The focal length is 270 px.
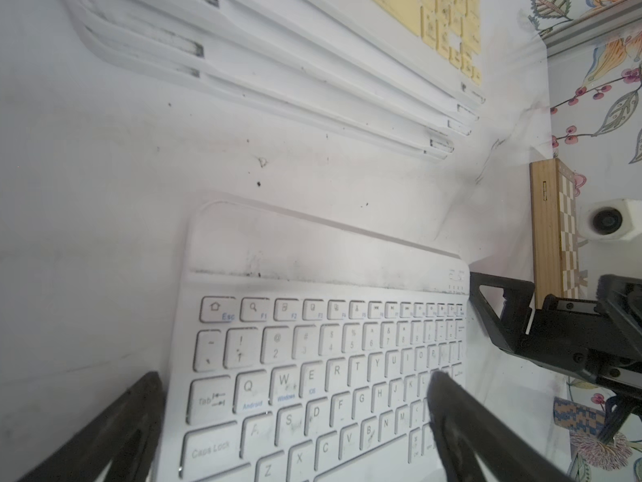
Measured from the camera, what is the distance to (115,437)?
68 millimetres

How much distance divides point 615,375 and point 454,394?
22.0 centimetres

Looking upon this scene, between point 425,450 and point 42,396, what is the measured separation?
8.31 inches

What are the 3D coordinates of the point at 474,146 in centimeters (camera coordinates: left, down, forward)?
(-15.6, -9.1, 29.2)

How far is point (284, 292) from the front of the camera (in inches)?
4.83

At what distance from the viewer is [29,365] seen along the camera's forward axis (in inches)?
2.81

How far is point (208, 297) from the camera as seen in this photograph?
0.101 m

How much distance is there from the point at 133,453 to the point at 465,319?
24.2cm

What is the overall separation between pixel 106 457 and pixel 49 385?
0.030 meters

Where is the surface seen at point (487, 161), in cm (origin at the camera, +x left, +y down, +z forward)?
(-17.9, -8.2, 31.3)

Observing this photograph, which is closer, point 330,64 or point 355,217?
point 330,64

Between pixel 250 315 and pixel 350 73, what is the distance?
0.115 meters

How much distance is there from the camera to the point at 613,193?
538 mm

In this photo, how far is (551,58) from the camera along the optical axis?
0.588 m

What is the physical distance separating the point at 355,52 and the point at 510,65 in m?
0.377

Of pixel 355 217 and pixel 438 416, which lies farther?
pixel 355 217

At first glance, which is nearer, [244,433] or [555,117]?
[244,433]

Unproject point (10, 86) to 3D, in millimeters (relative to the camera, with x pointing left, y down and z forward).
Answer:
(88, -41, 68)

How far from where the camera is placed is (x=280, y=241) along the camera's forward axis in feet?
0.404

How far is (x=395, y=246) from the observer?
0.180 m

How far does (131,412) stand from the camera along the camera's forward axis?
0.075 meters

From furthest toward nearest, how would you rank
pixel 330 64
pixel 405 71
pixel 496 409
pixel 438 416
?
pixel 496 409 → pixel 405 71 → pixel 330 64 → pixel 438 416

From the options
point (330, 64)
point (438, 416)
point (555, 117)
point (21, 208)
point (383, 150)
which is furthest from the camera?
point (555, 117)
